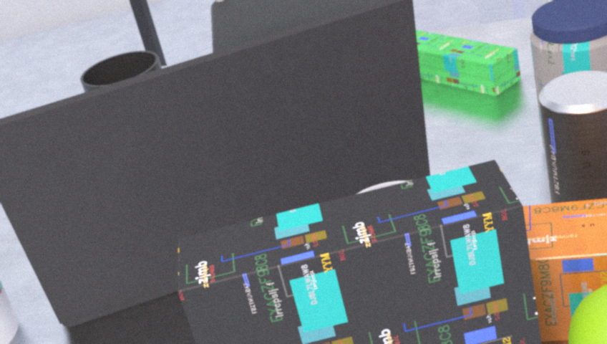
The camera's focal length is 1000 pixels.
| the box at [467, 63] depth | 106 cm |
| lens-to-laptop at [209, 152] distance | 79 cm |
| the laptop at [209, 152] distance from the box at [467, 63] | 38 cm |
| measured distance the spot at pixel [215, 292] to the spot at pixel [198, 148] | 22 cm |
